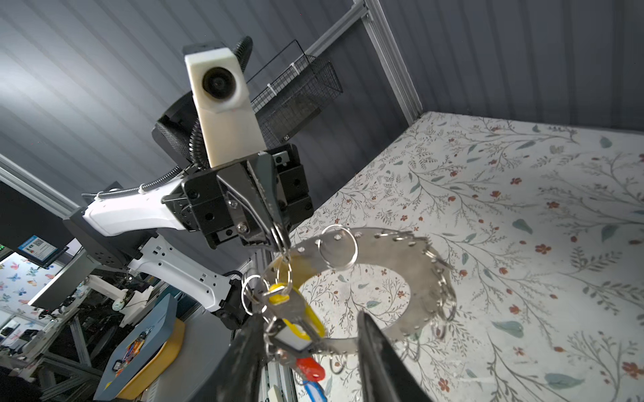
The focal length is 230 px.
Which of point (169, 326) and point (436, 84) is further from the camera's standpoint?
point (169, 326)

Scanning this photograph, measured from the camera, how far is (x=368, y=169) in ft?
2.516

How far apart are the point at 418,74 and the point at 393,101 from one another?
11.5 centimetres

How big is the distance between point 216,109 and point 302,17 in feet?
2.140

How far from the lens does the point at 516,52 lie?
0.451 metres

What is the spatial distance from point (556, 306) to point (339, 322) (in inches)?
12.96

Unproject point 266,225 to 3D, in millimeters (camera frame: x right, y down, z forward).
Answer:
(-25, 16, 130)

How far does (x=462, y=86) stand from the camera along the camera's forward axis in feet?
2.003

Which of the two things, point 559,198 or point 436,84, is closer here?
point 559,198

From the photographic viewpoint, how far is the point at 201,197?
0.177 m

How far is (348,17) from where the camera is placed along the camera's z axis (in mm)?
671

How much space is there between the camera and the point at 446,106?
27.96 inches

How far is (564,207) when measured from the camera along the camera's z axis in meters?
0.354

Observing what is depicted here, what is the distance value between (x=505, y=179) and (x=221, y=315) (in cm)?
65.1

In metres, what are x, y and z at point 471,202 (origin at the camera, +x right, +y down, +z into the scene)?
(0.326, 0.012, 0.456)

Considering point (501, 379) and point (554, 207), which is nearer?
point (501, 379)

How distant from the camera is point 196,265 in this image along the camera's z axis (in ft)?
1.619

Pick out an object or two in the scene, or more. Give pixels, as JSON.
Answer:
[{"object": "small metal keys", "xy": [292, 313]}, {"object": "large flat grey metal keyring", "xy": [393, 250]}]
